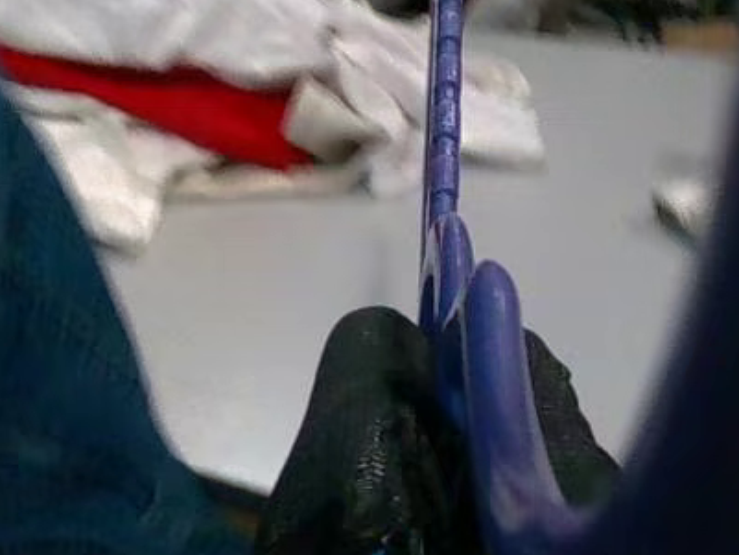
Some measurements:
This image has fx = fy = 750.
Is the point at (450, 487) farther from the camera than the point at (207, 316), or is it the other way around? Answer in JSON. Answer: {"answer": "point at (207, 316)"}
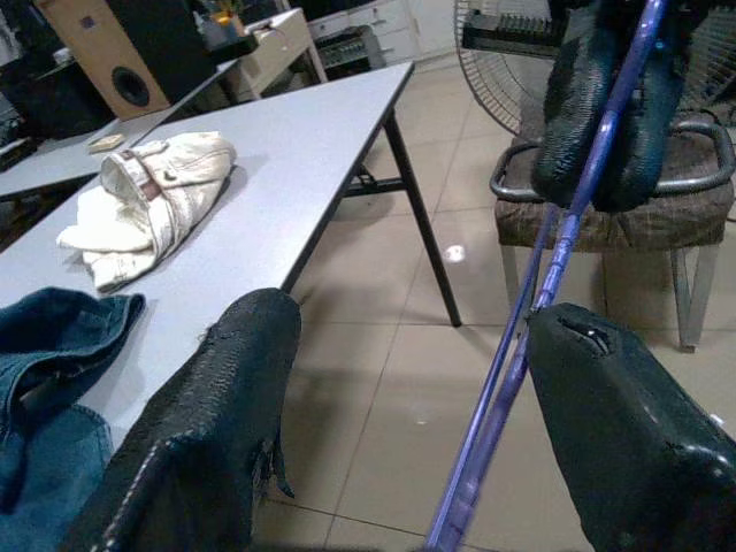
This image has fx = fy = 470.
Is the point at (58, 294) farther from the camera than the point at (676, 227), or is it the other way around? Answer in JSON. Answer: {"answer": "point at (676, 227)"}
